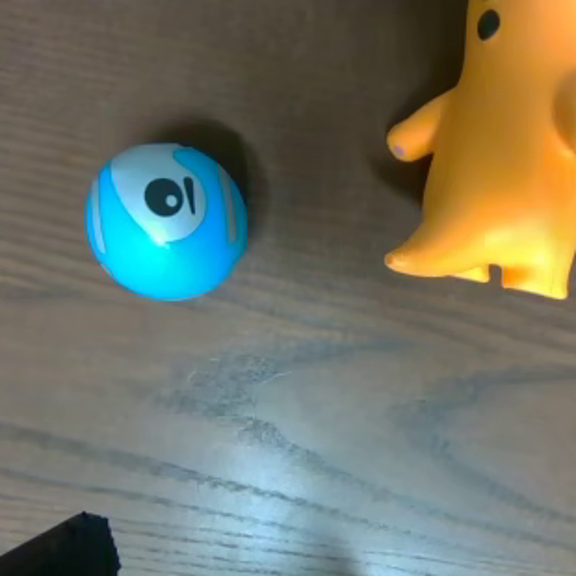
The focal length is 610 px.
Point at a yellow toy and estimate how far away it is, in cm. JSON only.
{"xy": [517, 132], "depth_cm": 20.6}
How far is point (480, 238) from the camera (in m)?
0.212
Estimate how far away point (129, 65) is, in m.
0.255
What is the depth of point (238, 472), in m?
0.274
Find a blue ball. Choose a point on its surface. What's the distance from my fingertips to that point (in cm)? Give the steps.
Where the fingertips would meet: at (365, 548), depth ≈ 9.5 cm
Blue ball: at (166, 207), depth ≈ 20.5 cm
Forward = object depth − fingertip depth = 20.5 − 9.5 = 11.0 cm
Right of the fingertips ≈ -6.9 cm
Down from the fingertips ≈ -7.7 cm
Distance = √(forward² + right² + down²) = √(11.0² + (-6.9)² + (-7.7)²) = 15.1 cm
